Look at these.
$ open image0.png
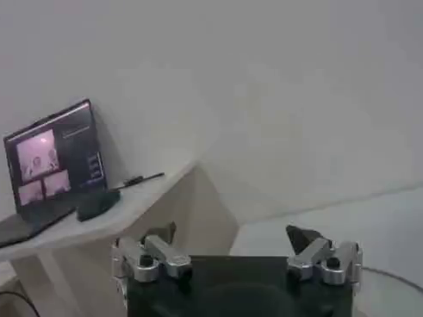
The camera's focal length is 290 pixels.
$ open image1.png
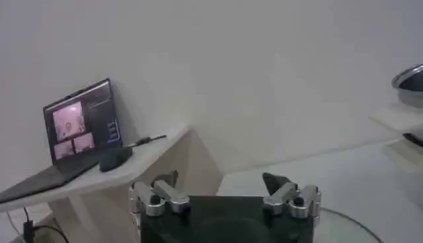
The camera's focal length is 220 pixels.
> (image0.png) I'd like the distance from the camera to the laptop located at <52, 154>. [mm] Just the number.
851
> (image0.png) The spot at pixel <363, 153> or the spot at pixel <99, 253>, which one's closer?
spot at pixel <363, 153>
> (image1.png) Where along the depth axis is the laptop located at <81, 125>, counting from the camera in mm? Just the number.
839
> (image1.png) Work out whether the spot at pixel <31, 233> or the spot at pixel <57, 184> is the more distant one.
spot at pixel <31, 233>
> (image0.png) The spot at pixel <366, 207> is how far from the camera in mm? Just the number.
598
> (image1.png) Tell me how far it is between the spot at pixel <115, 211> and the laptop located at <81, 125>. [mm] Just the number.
410
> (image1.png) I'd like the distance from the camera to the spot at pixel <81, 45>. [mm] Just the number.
810
